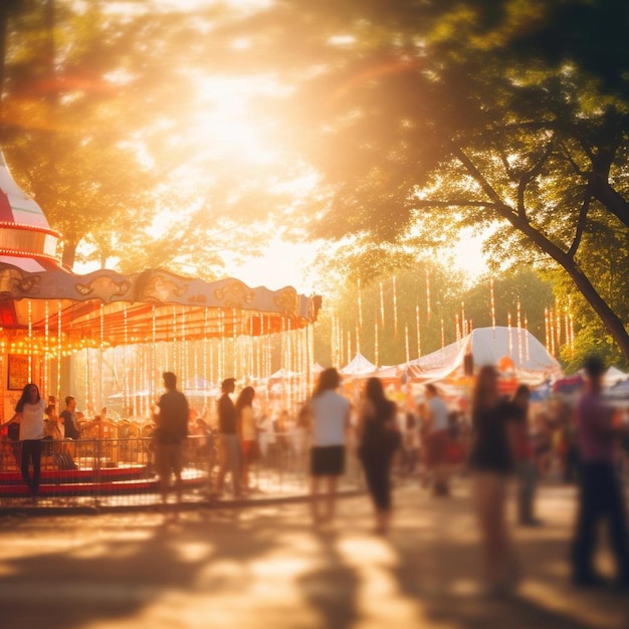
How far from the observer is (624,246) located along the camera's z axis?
70.3ft

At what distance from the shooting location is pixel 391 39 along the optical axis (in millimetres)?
2762

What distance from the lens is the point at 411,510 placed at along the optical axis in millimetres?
2674

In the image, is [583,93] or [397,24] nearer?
[397,24]

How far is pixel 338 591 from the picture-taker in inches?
104

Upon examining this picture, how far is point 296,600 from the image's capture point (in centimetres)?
271

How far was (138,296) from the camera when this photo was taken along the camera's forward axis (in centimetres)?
1730

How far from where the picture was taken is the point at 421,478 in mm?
2689

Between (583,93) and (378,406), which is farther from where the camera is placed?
(583,93)

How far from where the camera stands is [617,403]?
2447 millimetres

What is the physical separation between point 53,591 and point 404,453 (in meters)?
2.44

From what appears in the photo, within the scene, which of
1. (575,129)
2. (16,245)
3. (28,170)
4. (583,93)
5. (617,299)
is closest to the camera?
(583,93)

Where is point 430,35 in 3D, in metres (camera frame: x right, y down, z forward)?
(0.29, -0.70, 2.70)

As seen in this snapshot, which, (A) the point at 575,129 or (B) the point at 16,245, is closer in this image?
(A) the point at 575,129

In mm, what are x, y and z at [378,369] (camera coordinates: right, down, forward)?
(198, 170, 3350)

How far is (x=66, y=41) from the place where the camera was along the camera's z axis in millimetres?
3096

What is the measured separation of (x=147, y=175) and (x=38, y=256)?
1521 centimetres

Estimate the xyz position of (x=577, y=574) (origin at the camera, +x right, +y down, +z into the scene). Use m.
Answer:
(0.58, 0.58, 2.39)

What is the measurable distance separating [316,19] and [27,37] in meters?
0.94

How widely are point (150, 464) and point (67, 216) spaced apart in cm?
848

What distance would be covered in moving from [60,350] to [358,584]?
21.0 m

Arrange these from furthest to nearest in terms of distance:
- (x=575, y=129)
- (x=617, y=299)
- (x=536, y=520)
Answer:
(x=617, y=299) > (x=575, y=129) > (x=536, y=520)

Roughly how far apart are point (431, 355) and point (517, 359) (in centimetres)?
65
